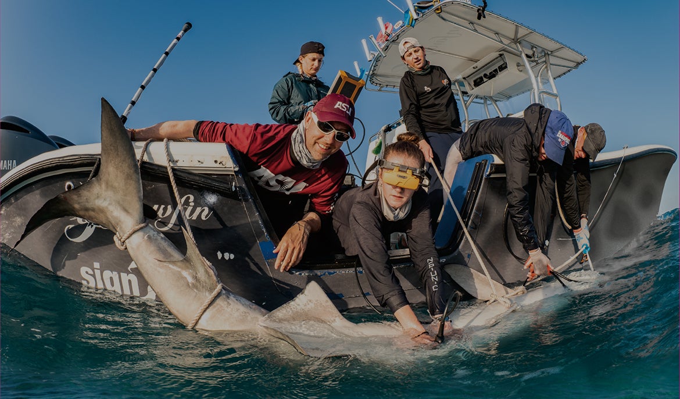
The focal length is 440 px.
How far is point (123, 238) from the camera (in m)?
2.973
